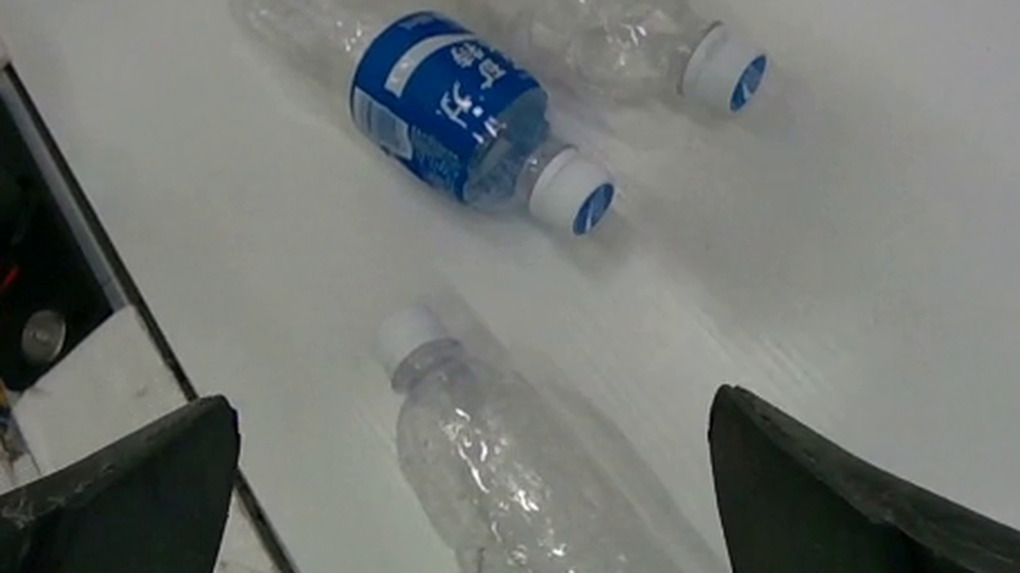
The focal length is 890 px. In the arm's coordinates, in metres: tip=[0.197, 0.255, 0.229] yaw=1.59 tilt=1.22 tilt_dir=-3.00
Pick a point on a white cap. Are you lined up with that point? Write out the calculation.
White cap: pixel (726, 70)
Spot straight below the gripper: (679, 511)
Error right in the image ≈ 0.037 m
Error up in the image ≈ 0.158 m
Image right, in the arm's axes = (cos(yaw), sin(yaw)) = (cos(1.59), sin(1.59)) = (-0.019, 1.000)
Image up, in the arm's axes = (-sin(yaw), cos(yaw)) = (-1.000, -0.019)
Move = error right · image right + error up · image up = 0.037 · (-0.019, 1.000) + 0.158 · (-1.000, -0.019) = (-0.159, 0.034) m
Target = tip + move = (0.197, 0.255) + (-0.159, 0.034) = (0.038, 0.289) m
Length of the move = √((-0.159)² + 0.034²) = 0.163 m
Lined up (within 0.02 m)? 0.163 ≥ 0.02, so no
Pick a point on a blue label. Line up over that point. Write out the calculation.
Blue label: pixel (432, 93)
Spot straight below the gripper: (679, 511)
Error right in the image ≈ -0.074 m
Error up in the image ≈ 0.158 m
Image right, in the arm's axes = (cos(yaw), sin(yaw)) = (cos(1.59), sin(1.59)) = (-0.019, 1.000)
Image up, in the arm's axes = (-sin(yaw), cos(yaw)) = (-1.000, -0.019)
Move = error right · image right + error up · image up = -0.074 · (-0.019, 1.000) + 0.158 · (-1.000, -0.019) = (-0.157, -0.077) m
Target = tip + move = (0.197, 0.255) + (-0.157, -0.077) = (0.040, 0.178) m
Length of the move = √((-0.157)² + (-0.077)²) = 0.175 m
Lined up before the move (within 0.02 m)? 0.175 ≥ 0.02, so no
